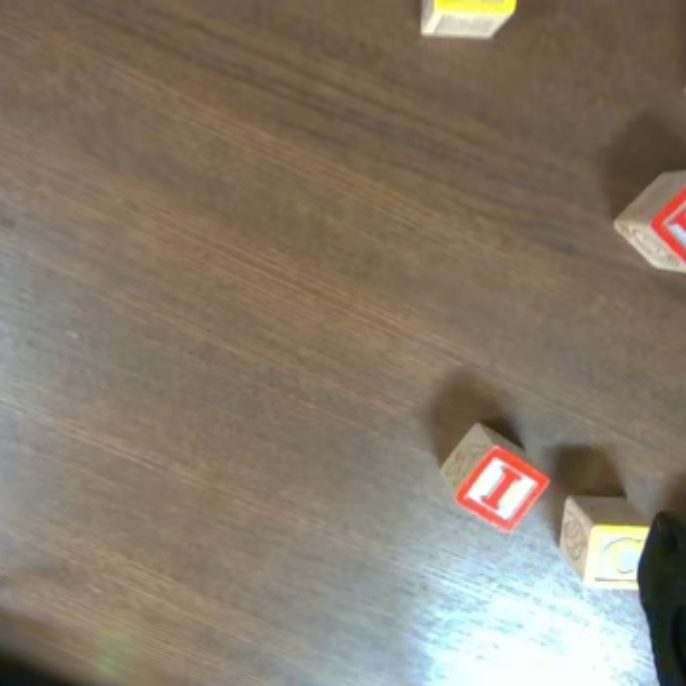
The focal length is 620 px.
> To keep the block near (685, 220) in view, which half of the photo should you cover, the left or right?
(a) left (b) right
(a) left
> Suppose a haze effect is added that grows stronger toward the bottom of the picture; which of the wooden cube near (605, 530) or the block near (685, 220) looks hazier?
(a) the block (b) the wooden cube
(b) the wooden cube
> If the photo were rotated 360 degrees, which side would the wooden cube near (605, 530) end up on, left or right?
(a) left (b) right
(b) right
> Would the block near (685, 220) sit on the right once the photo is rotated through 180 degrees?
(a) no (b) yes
(a) no
